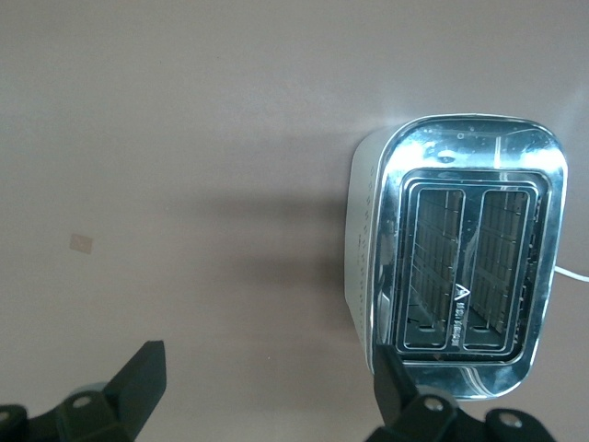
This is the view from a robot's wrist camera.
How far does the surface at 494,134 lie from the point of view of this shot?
About 27cm
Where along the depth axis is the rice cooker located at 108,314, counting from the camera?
No rice cooker in view, so I can't say.
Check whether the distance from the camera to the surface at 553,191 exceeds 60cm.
No
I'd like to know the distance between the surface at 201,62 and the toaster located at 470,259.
About 38cm
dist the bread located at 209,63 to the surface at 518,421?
I can't find the bread in this picture.
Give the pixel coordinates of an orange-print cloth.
I don't see the orange-print cloth anywhere in the frame.
